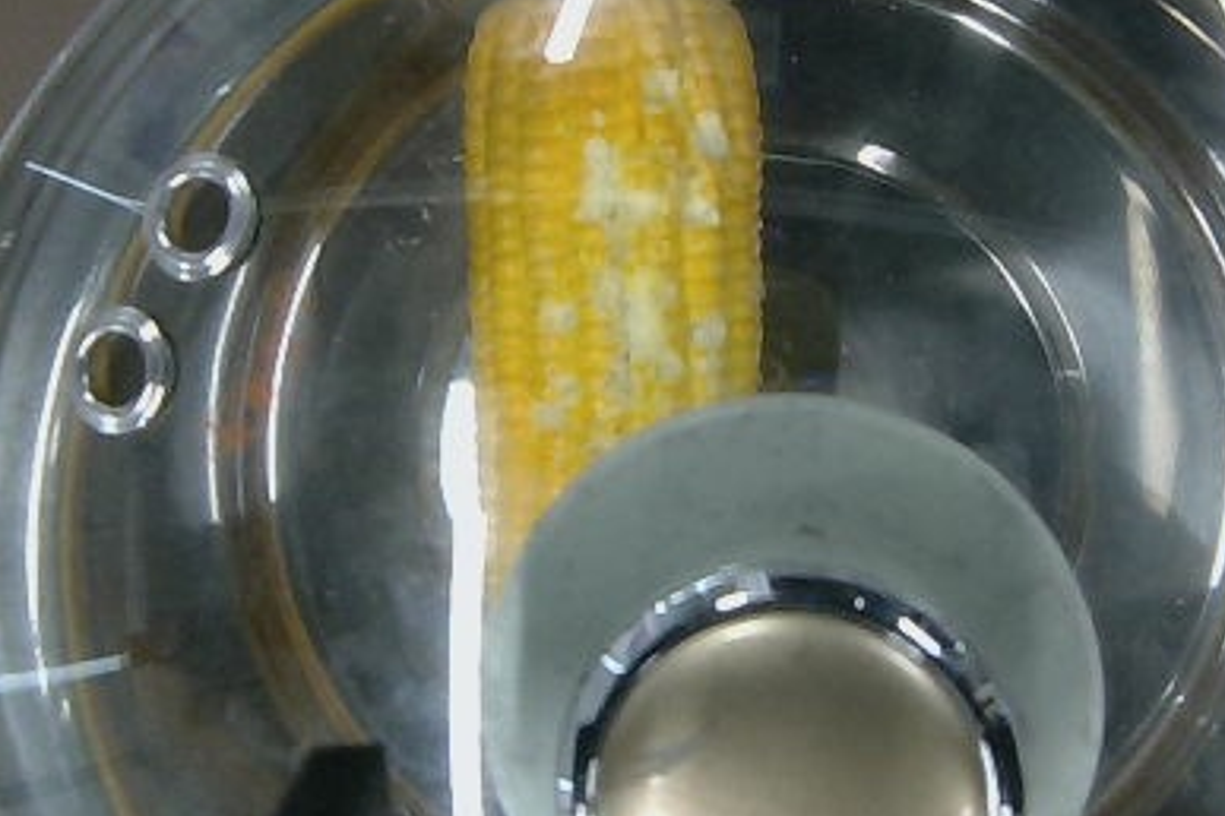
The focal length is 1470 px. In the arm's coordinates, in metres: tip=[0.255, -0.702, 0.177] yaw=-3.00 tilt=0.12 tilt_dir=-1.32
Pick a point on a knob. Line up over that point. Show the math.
Knob: at (796, 744)
Going straight down, the gripper lands at: (820, 770)
Offset right in the image ~ -0.003 m
Offset up in the image ~ 0.008 m
Image right, in the arm's axes = (cos(yaw), sin(yaw)) = (cos(-3.00), sin(-3.00)) = (-0.990, -0.141)
Image up, in the arm's axes = (-sin(yaw), cos(yaw)) = (0.141, -0.990)
Move = offset right * image right + offset up * image up = -0.003 * (-0.990, -0.141) + 0.008 * (0.141, -0.990) = (0.004, -0.007) m
New position = tip + move = (0.255, -0.702) + (0.004, -0.007) = (0.259, -0.709) m
Length of the move = sqrt(0.004**2 + (-0.007)**2) = 0.008 m
Lined up to begin with (within 0.02 m)? 0.008 < 0.02, so yes
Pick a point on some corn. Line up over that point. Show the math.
Corn: at (609, 245)
Going straight down, the gripper lands at: (820, 770)
Offset right in the image ~ -0.027 m
Offset up in the image ~ 0.058 m
Image right, in the arm's axes = (cos(yaw), sin(yaw)) = (cos(-3.00), sin(-3.00)) = (-0.990, -0.141)
Image up, in the arm's axes = (-sin(yaw), cos(yaw)) = (0.141, -0.990)
Move = offset right * image right + offset up * image up = -0.027 * (-0.990, -0.141) + 0.058 * (0.141, -0.990) = (0.035, -0.054) m
New position = tip + move = (0.255, -0.702) + (0.035, -0.054) = (0.290, -0.756) m
Length of the move = sqrt(0.035**2 + (-0.054)**2) = 0.064 m
Lined up to begin with (within 0.02 m)? 0.064 >= 0.02, so no
